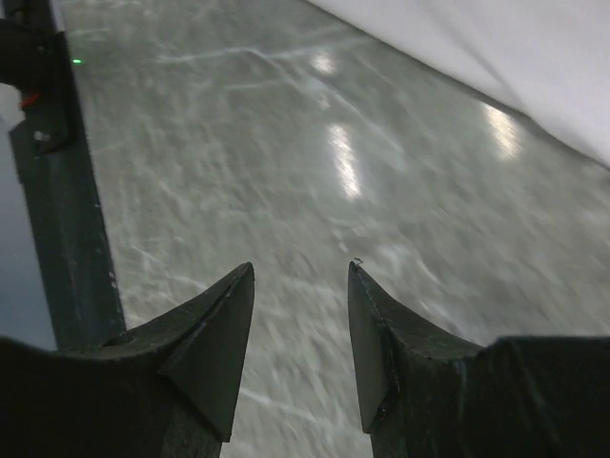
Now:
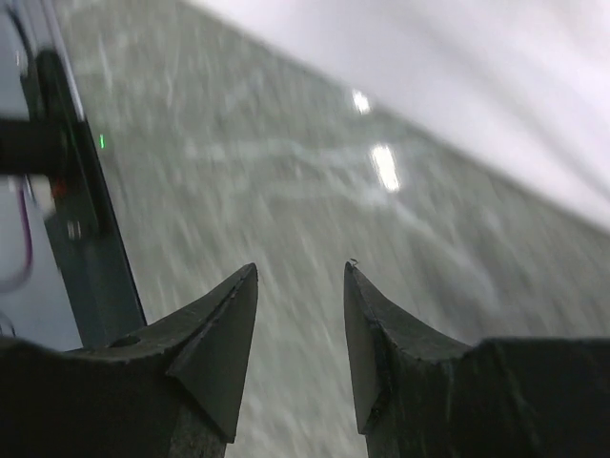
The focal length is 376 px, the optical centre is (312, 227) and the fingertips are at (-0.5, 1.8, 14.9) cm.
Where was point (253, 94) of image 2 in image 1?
[221, 4]
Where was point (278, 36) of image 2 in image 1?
out of view
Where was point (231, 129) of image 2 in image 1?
[200, 35]
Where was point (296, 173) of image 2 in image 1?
[254, 70]
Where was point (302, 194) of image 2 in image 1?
[257, 87]
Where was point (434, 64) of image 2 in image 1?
out of view
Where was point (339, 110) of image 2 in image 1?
[293, 15]
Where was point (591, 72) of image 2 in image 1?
out of view
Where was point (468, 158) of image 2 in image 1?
[395, 45]
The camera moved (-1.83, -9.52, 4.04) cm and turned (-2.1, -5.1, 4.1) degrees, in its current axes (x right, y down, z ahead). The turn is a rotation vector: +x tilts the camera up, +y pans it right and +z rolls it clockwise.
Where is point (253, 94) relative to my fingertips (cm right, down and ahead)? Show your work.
Match in image 1: (221, 4)
Lens distortion: small
Without the rotation = (221, 4) rotated by (2.1, 5.1, -4.1) degrees = (238, -4)
Shift in y = -4 - 94 = -98 px
Pixels from centre = -4 - 227 = -231 px
Depth = (focal length × move down - pixels from centre × move ahead) / shift = (376 × (-9.52) - (-231) × 4.04) / (-98) = (-3579.52 - (-933.24)) / (-98) = -2646.28 / (-98) = 27.0 cm
Right of the camera = (x - centre x) × depth / focal length = (253 - 312) × 27.0 / 376 = -4.2 cm
Down from the camera = (y - centre y) × depth / focal length = (94 - 227) × 27.0 / 376 = -9.6 cm
Offset = (right, down, depth) - fingertips = (-4.2, -9.6, 27.0) - (-0.5, 1.8, 14.9) = (-3.7, -11.4, 12.1) cm
Would the fingertips close on that exact spot? no
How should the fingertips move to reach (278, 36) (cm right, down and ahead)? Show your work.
Match in image 1: out of view, so can't triangulate
Depth ≈ 24.4 cm
Right of the camera = (x - centre x) × depth / focal length = (278 - 312) × 24.4 / 376 = -2.2 cm
Down from the camera = (y - centre y) × depth / focal length = (36 - 227) × 24.4 / 376 = -12.4 cm
Offset = (right, down, depth) - fingertips = (-2.2, -12.4, 24.4) - (-0.5, 1.8, 14.9) = (-1.7, -14.2, 9.5) cm
Would the fingertips close on that exact spot? no
